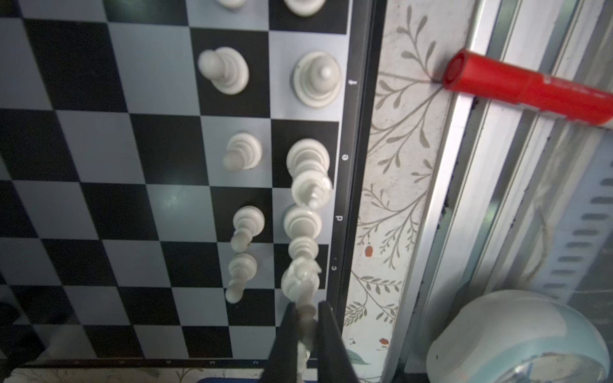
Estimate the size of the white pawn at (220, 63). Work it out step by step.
Real size ≈ 2.1 cm
Edges: (206, 50), (245, 86)
Size in the image = √((245 - 206)² + (86 - 50)²) = 53 px
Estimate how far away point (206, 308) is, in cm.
13.9
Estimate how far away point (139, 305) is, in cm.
13.8
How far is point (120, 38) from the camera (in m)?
0.09
